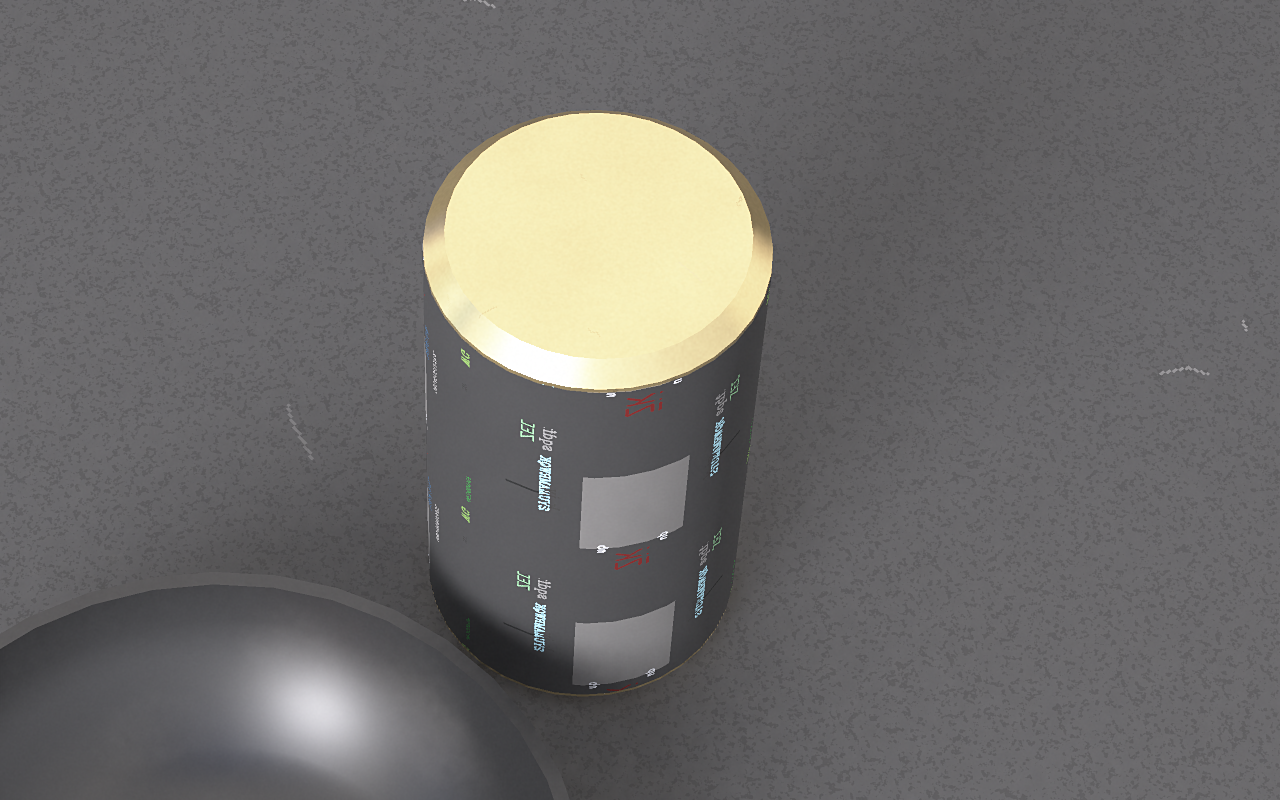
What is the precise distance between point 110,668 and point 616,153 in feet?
0.50

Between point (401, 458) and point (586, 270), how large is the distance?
0.437ft

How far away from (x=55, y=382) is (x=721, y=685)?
166 millimetres

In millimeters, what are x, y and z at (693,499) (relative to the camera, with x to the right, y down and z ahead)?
(10, 19, 647)

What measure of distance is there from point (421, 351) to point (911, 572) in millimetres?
123

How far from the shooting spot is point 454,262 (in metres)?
0.61

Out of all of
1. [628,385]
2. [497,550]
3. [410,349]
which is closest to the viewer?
[628,385]

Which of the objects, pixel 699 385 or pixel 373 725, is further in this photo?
pixel 373 725

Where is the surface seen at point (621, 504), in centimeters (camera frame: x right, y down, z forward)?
(-0.4, 2.0, 63.7)

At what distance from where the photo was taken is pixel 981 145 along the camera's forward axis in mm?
793

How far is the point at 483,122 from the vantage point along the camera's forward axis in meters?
0.79

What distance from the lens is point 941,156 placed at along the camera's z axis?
0.79m

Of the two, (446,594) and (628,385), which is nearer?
(628,385)

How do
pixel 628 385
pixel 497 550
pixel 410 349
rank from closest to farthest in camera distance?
pixel 628 385, pixel 497 550, pixel 410 349

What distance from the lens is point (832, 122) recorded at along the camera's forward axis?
2.607 ft

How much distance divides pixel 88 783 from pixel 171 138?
6.96 inches

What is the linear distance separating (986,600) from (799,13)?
0.562 feet

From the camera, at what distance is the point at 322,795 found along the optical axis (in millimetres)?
680

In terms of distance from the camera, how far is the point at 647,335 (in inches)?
23.87

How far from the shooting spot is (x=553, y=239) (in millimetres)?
618

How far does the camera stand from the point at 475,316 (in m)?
0.61

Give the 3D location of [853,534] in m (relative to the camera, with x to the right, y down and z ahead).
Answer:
(0.047, 0.030, 0.729)
